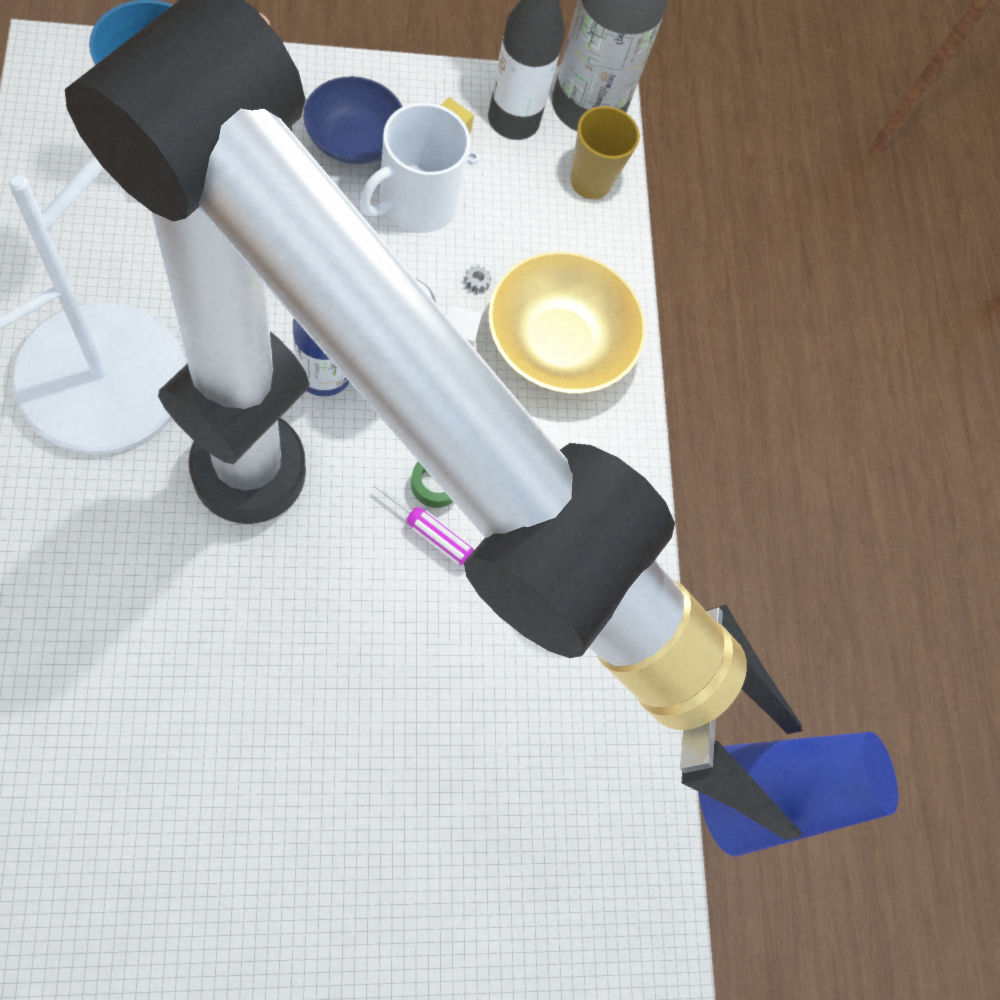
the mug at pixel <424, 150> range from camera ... 117.0 cm
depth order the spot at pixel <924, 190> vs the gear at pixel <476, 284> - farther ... the spot at pixel <924, 190>
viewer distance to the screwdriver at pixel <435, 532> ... 103.5 cm
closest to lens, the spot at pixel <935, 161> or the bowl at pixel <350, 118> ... the bowl at pixel <350, 118>
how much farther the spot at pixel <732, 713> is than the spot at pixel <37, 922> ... 79.3 cm
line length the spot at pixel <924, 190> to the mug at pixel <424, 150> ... 130.0 cm
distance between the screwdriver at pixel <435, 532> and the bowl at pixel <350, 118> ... 48.8 cm
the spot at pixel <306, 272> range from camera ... 55.1 cm
